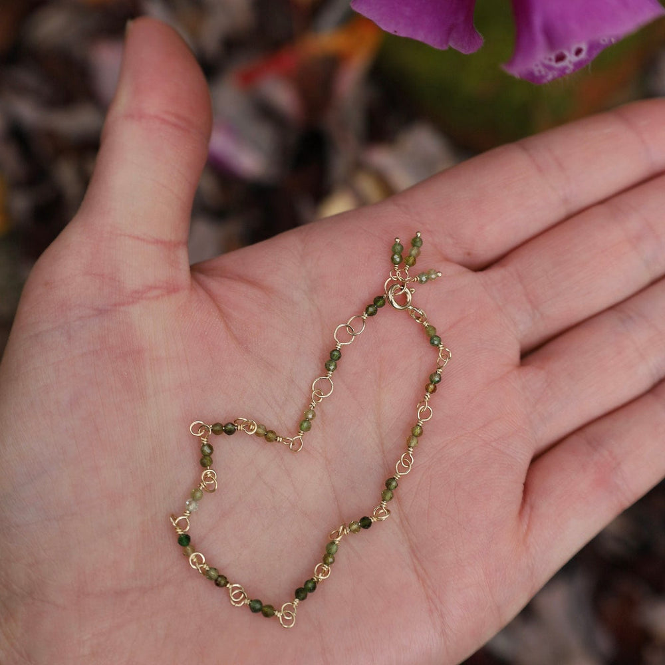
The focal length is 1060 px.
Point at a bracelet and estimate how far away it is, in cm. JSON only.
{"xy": [295, 442], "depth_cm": 21.8}
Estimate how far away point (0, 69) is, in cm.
27.8
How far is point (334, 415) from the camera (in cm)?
22.1
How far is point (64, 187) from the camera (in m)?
0.283
